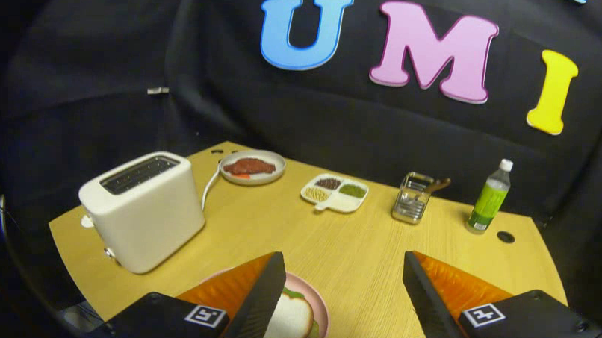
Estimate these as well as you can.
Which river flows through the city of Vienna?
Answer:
The Danube flows through Vienna.
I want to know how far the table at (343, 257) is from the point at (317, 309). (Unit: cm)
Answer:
Around 15.3 centimeters, point to point.
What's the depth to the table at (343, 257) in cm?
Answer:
The table at (343, 257) sits about 43.0 centimeters away.
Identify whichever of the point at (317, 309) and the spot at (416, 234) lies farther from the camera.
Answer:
Probably the spot at (416, 234).
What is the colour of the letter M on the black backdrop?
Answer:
Pink
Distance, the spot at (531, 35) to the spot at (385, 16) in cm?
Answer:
Roughly 46.5 centimeters.
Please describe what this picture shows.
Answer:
The picture shows a wooden table set against black fabric, holding a white toaster, dishes of food, a metal container and a bottle, with two gripper fingers in the foreground and large colourful letters above.
